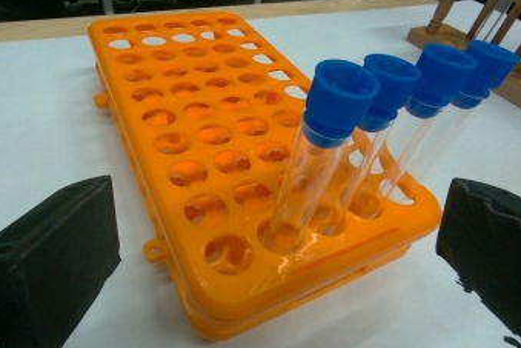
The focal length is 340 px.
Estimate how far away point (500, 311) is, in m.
0.070
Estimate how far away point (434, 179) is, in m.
0.244
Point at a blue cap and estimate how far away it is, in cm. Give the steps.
Position in the image: (345, 88)
Edge pixels: (314, 144), (354, 64)
Span in the image = √((354 - 314)² + (144 - 64)²) = 89 px
True span ≈ 2.2 cm
Distance = focal length · true span / span in the image = 340 · 2.2 / 89 = 8.4 cm
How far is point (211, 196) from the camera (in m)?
0.148
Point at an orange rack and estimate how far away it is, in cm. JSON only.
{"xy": [206, 90], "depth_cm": 20.5}
